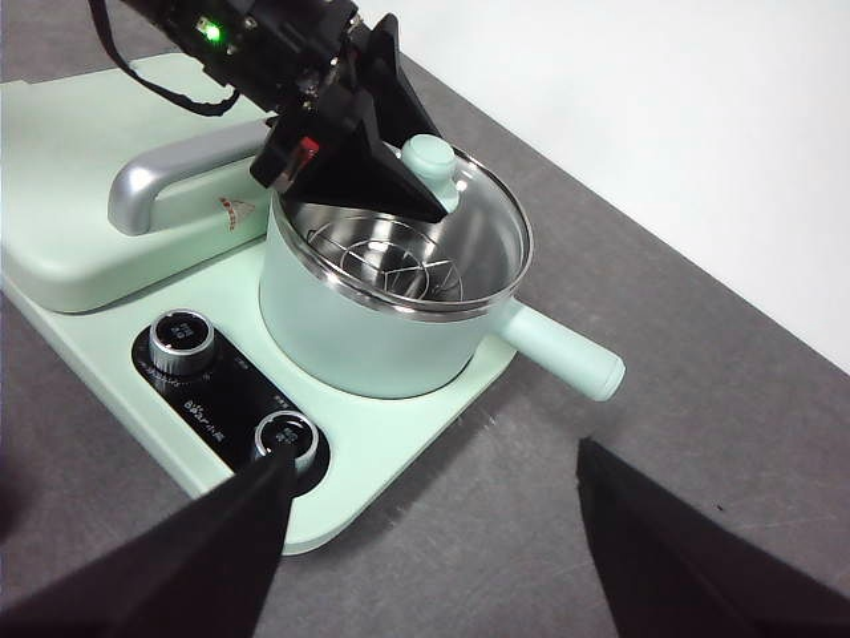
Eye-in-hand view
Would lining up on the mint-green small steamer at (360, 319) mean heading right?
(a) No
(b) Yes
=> a
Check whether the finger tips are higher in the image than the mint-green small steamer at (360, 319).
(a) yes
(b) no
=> b
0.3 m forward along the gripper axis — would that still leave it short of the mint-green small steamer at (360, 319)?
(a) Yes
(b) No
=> b
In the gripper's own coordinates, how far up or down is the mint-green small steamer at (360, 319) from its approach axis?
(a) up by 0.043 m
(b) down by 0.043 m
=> b
